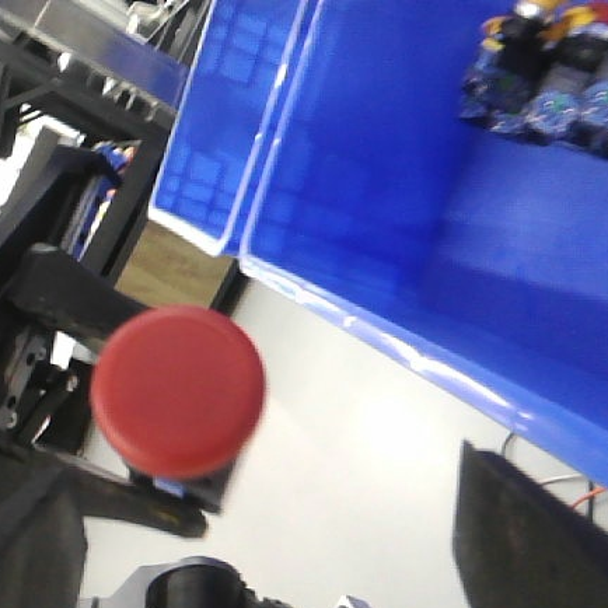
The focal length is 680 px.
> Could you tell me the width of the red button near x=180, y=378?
Around 37 mm
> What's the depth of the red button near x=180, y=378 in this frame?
Around 149 mm
